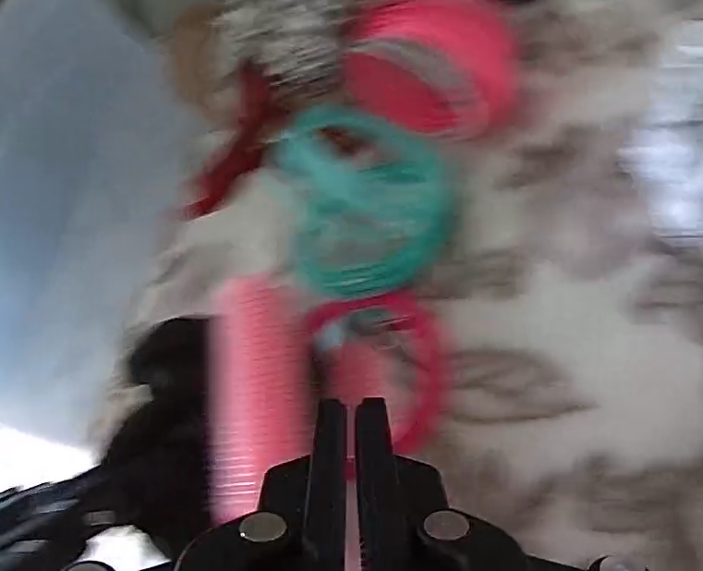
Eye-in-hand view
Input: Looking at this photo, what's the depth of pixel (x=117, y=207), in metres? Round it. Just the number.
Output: 0.31
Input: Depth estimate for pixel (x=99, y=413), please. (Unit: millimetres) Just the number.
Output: 291
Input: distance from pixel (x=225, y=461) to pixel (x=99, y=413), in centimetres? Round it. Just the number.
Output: 18
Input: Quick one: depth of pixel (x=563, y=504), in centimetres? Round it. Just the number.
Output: 14
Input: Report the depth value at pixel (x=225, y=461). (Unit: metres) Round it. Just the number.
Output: 0.15
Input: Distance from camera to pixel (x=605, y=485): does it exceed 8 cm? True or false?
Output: True.
